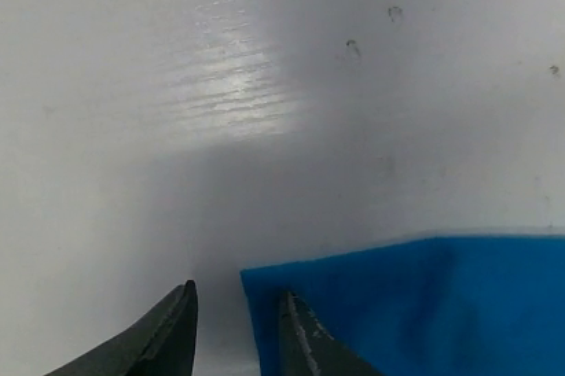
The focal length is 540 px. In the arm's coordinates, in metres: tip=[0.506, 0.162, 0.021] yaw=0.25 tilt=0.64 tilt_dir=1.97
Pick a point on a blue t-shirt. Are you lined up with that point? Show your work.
Blue t-shirt: pixel (536, 313)
Where the gripper would land if it went straight down: (241, 288)
Error right in the image ≈ 0.082 m
Error up in the image ≈ -0.003 m
Image right, in the arm's axes = (cos(yaw), sin(yaw)) = (cos(0.25), sin(0.25)) = (0.969, 0.247)
Image up, in the arm's axes = (-sin(yaw), cos(yaw)) = (-0.247, 0.969)
Move = error right × image right + error up × image up = 0.082 × (0.969, 0.247) + (-0.003) × (-0.247, 0.969) = (0.080, 0.017) m
Target = tip + move = (0.506, 0.162) + (0.080, 0.017) = (0.586, 0.179) m
Distance to move = √(0.080² + 0.017²) = 0.082 m
Lined up (within 0.02 m)? 0.082 ≥ 0.02, so no
